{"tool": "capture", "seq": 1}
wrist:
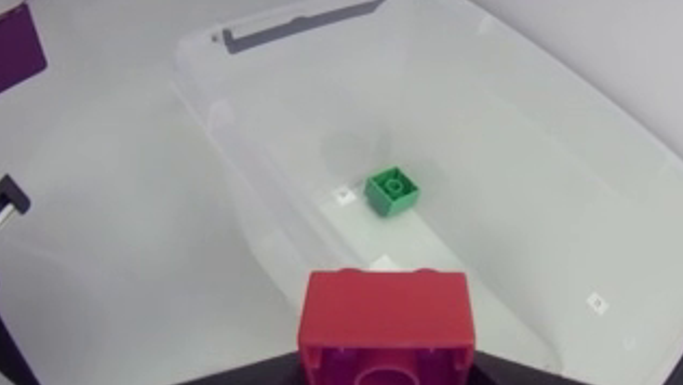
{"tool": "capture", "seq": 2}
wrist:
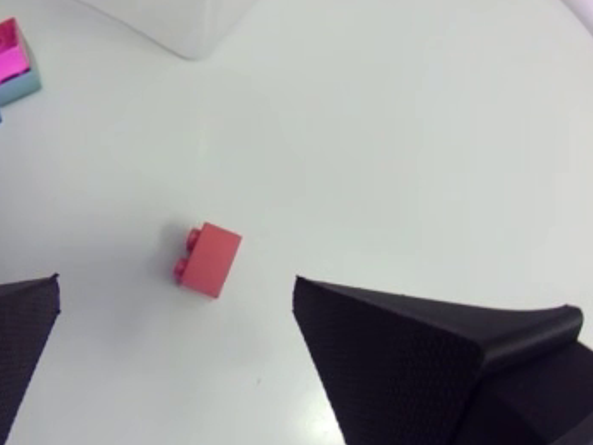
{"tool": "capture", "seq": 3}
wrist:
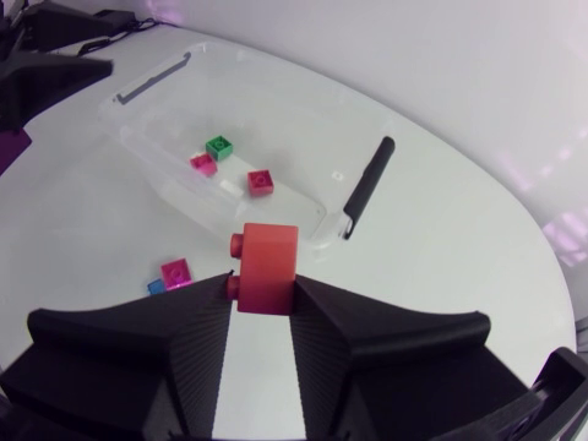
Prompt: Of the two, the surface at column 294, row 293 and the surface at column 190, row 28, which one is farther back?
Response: surface at column 190, row 28

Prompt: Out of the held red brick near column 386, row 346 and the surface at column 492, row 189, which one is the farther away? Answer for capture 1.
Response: surface at column 492, row 189

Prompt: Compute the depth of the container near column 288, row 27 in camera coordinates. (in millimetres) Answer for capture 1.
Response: 287

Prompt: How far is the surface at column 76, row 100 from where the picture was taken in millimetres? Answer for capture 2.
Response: 203

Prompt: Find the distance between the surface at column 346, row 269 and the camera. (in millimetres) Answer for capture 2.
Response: 224

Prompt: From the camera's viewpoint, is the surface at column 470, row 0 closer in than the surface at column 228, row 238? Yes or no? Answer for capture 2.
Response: No.

